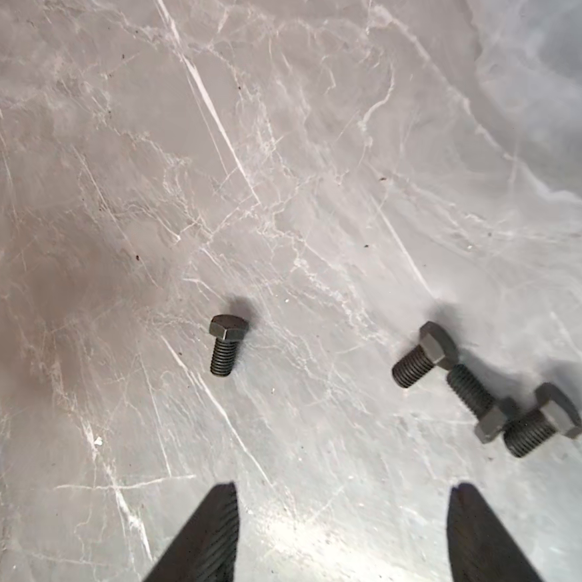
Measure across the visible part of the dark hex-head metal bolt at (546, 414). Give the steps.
Actual size ≈ 3.1 cm
Endpoints: (506, 429), (573, 405)
Size in pixels = √((573 − 506)² + (429 − 405)²) = 71 px
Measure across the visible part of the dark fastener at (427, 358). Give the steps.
Actual size ≈ 3.5 cm
Endpoints: (407, 387), (446, 333)
Size in pixels = √((446 − 407)² + (387 − 333)²) = 67 px
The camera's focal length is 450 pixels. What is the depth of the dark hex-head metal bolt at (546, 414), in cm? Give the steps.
Distance from the camera = focal length × actual size / size in pixels = 450 × 3.1 / 71 = 19.6 cm
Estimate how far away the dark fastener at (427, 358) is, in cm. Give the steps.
Distance from the camera = focal length × actual size / size in pixels = 450 × 3.5 / 67 = 23.5 cm
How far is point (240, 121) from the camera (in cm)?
31.4
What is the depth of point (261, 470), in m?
0.275
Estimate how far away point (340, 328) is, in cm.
26.6
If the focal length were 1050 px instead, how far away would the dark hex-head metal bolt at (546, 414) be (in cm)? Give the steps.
Distance from the camera = focal length × actual size / size in pixels = 1050 × 3.1 / 71 = 45.8 cm
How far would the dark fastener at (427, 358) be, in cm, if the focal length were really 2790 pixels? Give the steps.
Distance from the camera = focal length × actual size / size in pixels = 2790 × 3.5 / 67 = 145.7 cm
